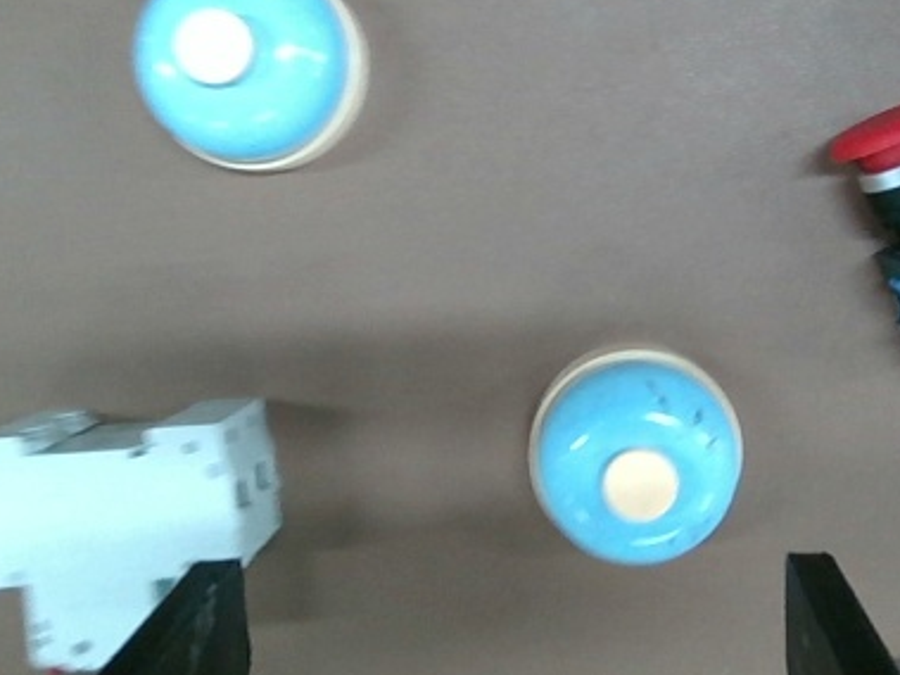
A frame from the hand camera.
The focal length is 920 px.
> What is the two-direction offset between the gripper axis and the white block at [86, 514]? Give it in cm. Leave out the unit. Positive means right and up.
[-12.4, -2.7]
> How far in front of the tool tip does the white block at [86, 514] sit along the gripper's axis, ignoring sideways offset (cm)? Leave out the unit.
8.8
